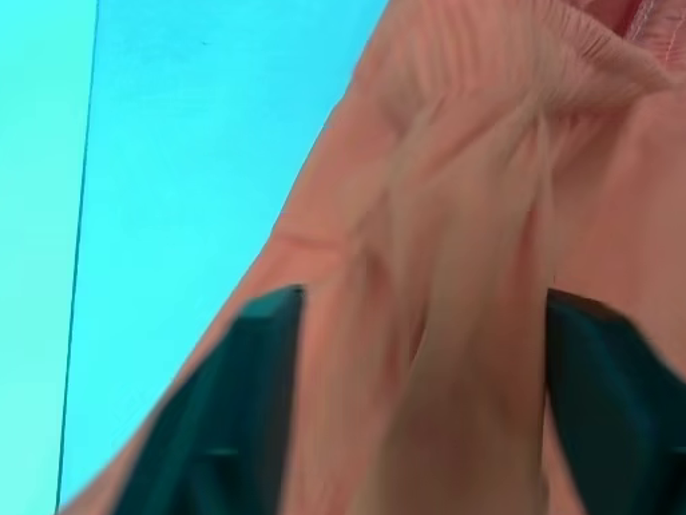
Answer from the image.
- Can you see whether the spot at x=546, y=408 or the spot at x=643, y=504 is farther from the camera?
a) the spot at x=643, y=504
b) the spot at x=546, y=408
- b)
- Can you see whether the spot at x=641, y=224 or the spot at x=634, y=349 is farther from the camera?
a) the spot at x=641, y=224
b) the spot at x=634, y=349
- a)
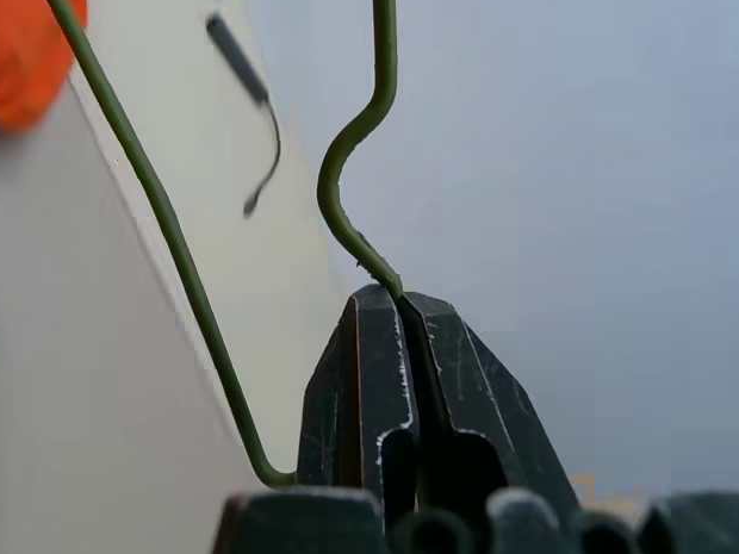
- Can you see whether the spot at x=317, y=462 or the spot at x=615, y=236 is farther from the camera?
a) the spot at x=615, y=236
b) the spot at x=317, y=462
- a)
- Can you see whether the spot at x=554, y=282 or the spot at x=95, y=234 is farther from the camera?
a) the spot at x=554, y=282
b) the spot at x=95, y=234
- a)
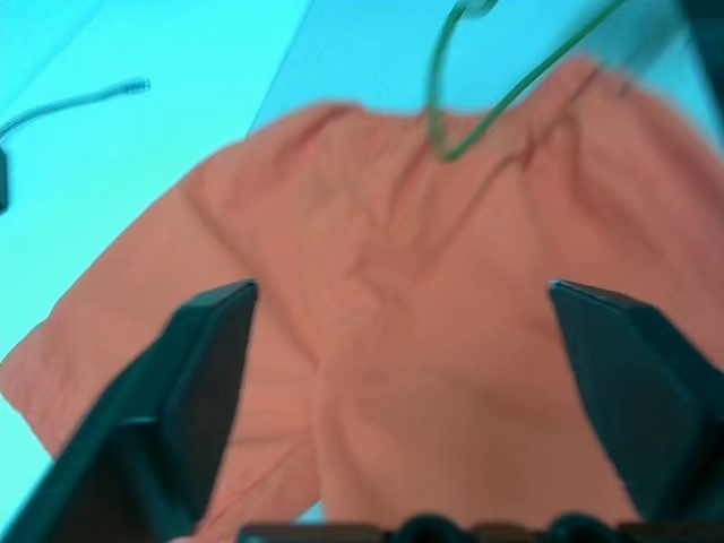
- Can you see whether the spot at x=382, y=451 or the spot at x=49, y=76 is farther from the camera?
a) the spot at x=382, y=451
b) the spot at x=49, y=76
- b)
- Can you see whether the spot at x=379, y=77 or the spot at x=437, y=113 is farther from the camera?
a) the spot at x=437, y=113
b) the spot at x=379, y=77
- b)
